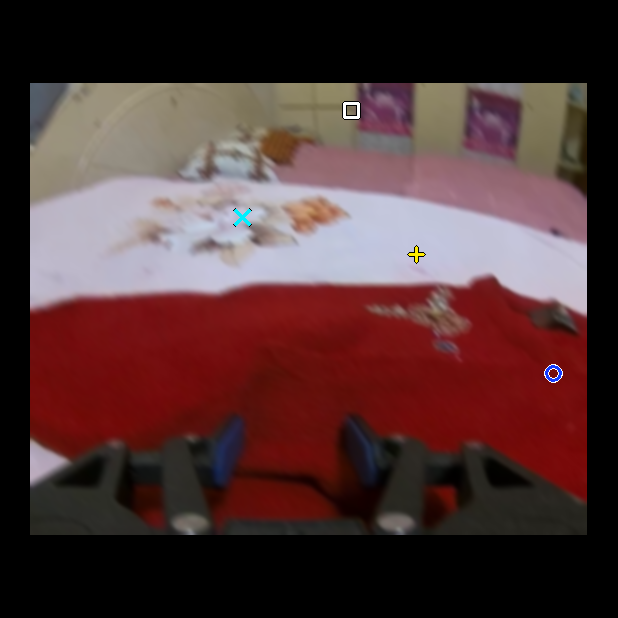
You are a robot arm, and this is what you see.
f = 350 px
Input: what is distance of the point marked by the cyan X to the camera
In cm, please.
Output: about 37.3 cm
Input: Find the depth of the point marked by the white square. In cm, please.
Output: about 214.1 cm
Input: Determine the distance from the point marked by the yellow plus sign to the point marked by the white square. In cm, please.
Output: about 228.0 cm
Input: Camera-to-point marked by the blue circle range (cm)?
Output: about 16.8 cm
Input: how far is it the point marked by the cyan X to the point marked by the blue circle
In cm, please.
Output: about 33.0 cm
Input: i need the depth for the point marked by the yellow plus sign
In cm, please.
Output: about 30.9 cm
